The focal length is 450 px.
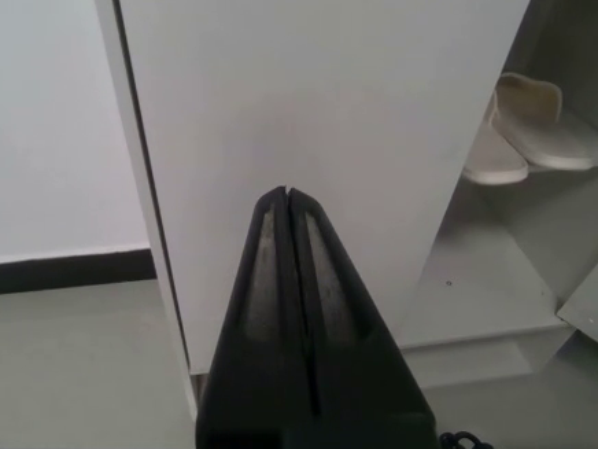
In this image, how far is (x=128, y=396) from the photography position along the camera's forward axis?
0.672m

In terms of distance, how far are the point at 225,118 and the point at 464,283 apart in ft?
1.691

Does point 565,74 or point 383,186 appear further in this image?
point 565,74

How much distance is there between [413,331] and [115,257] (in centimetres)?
50.7

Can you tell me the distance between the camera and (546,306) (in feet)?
2.219

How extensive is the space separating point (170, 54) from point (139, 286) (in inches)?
24.92

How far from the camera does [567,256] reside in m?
0.656

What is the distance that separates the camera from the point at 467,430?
706 millimetres

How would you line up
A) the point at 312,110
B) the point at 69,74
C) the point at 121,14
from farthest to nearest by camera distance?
the point at 69,74 → the point at 312,110 → the point at 121,14

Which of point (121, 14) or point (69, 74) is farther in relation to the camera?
point (69, 74)

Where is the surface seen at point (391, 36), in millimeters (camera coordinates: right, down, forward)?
(57, -119, 290)

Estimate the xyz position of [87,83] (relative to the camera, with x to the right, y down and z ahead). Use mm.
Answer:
(-278, -185, 560)

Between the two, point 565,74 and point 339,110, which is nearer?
point 339,110

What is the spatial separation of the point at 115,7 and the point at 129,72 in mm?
35

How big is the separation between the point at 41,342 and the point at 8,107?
39.1 cm

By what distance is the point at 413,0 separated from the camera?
278 mm

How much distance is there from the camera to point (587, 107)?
1.975 ft

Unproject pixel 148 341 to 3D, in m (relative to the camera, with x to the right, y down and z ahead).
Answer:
(-0.254, 0.196, 0.737)

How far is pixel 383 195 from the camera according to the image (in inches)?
15.36

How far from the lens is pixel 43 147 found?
0.608 metres

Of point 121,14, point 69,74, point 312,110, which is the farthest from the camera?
point 69,74

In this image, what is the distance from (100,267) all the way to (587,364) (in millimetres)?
852

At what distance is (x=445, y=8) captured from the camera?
288 mm
